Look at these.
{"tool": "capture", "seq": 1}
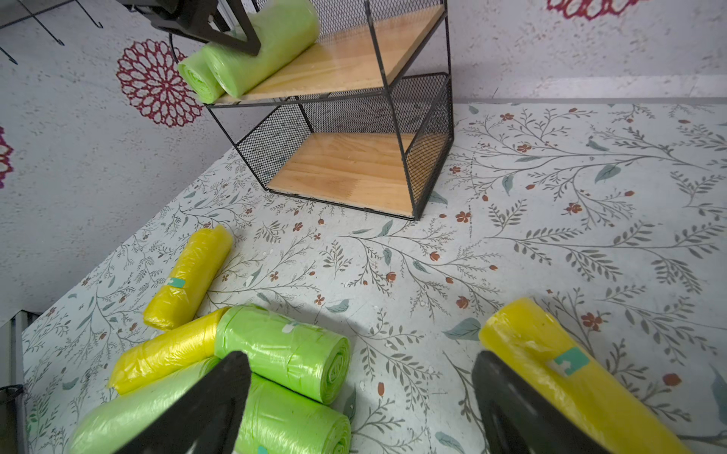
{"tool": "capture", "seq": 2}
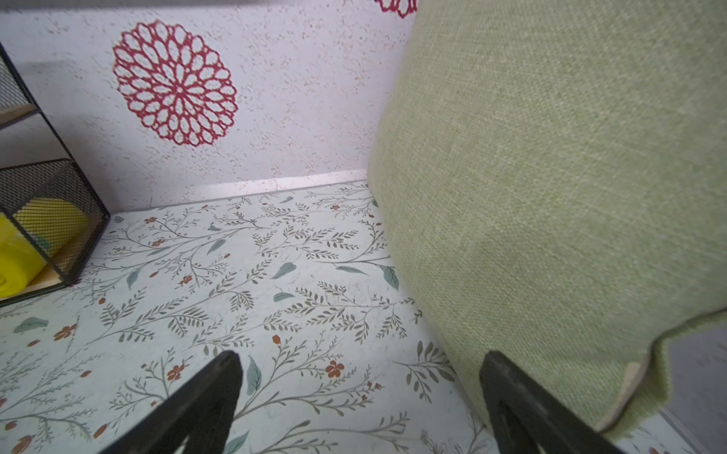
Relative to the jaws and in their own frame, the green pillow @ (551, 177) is 9 centimeters right, 5 centimeters up and 6 centimeters forward.
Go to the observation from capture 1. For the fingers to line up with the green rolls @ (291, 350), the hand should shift 6 centimeters left.
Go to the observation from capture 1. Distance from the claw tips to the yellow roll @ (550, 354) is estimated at 14 centimeters.
